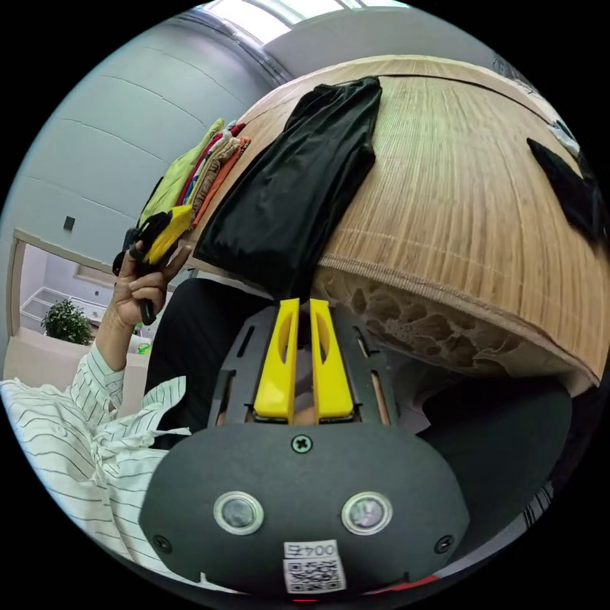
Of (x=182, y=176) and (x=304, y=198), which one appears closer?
(x=304, y=198)

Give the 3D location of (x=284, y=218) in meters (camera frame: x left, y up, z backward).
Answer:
(0.033, 0.136, -0.239)

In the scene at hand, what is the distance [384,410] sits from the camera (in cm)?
5.9

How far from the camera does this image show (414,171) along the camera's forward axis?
6.21 inches

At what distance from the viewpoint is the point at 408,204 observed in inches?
6.22

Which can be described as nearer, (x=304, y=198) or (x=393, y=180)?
(x=393, y=180)

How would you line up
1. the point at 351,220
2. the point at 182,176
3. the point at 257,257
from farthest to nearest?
the point at 182,176 > the point at 257,257 > the point at 351,220

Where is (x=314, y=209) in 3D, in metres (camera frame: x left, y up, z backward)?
(-0.010, 0.135, -0.213)

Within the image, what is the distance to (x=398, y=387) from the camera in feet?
1.970

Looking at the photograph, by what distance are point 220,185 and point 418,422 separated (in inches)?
43.41

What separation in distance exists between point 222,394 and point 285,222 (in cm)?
23.5

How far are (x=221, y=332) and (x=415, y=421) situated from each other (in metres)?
0.723

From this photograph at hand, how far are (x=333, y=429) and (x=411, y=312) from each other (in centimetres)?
15.8

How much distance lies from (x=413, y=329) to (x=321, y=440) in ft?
0.578

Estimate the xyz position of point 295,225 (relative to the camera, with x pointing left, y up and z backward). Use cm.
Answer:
(1.6, 11.6, -22.3)

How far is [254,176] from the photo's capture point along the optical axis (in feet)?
1.066

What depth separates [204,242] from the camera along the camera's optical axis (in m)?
0.357

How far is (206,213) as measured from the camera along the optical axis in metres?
0.446

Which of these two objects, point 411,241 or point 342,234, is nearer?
point 411,241

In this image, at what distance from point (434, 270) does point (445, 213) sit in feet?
0.233

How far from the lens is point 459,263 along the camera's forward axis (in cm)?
12.4

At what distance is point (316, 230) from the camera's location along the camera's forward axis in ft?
0.680

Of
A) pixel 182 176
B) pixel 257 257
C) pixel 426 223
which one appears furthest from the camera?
pixel 182 176
